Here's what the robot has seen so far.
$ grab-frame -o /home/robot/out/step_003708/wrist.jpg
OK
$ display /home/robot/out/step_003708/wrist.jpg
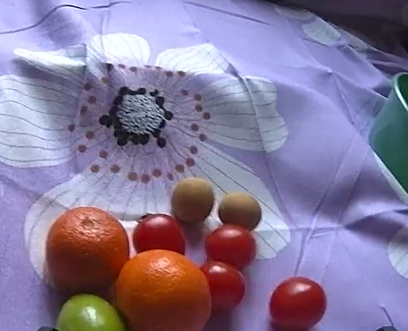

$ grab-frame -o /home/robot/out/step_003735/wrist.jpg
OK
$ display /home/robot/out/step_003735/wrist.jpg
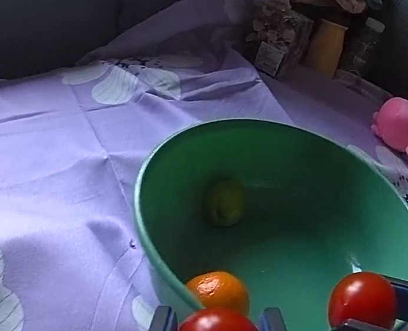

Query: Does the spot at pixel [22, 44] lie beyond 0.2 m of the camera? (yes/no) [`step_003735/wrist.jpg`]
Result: yes
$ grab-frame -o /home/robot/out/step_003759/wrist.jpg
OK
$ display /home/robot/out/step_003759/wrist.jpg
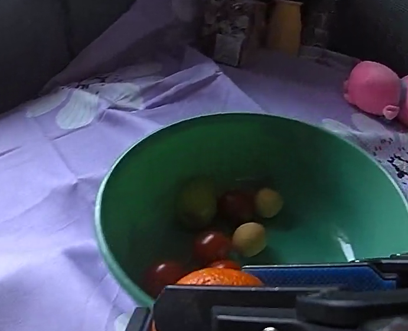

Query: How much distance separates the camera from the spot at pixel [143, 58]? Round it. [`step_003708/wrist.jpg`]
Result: Around 0.28 m.
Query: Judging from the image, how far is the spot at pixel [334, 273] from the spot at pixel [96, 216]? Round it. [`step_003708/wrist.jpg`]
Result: Estimated: 0.15 m.
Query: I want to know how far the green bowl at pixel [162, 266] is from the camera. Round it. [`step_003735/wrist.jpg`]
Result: The depth is 0.17 m.
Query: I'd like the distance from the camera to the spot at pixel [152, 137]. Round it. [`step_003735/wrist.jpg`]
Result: Its depth is about 0.38 m.
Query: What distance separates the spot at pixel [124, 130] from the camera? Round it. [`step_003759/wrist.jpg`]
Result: About 0.39 m.
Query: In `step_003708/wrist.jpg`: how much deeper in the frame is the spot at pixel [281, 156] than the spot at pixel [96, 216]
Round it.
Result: That's about 0.10 m.
